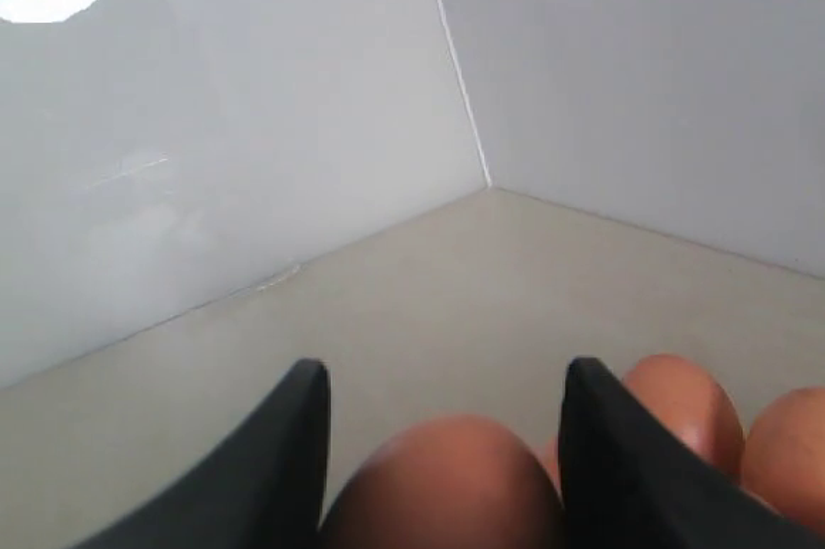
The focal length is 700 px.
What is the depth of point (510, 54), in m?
0.612
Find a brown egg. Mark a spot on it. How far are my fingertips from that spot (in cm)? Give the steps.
Where the fingertips would meet: at (448, 406), depth ≈ 12.0 cm
Brown egg: at (452, 508), depth ≈ 8.3 cm
Forward = object depth - fingertip depth = 8.3 - 12.0 = -3.7 cm
Right of the fingertips ≈ 0.1 cm
Down from the fingertips ≈ 0.2 cm
Straight-line distance = √(forward² + right² + down²) = √((-3.7)² + 0.1² + 0.2²) = 3.7 cm
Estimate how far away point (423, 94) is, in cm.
72.5
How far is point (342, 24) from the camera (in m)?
0.673
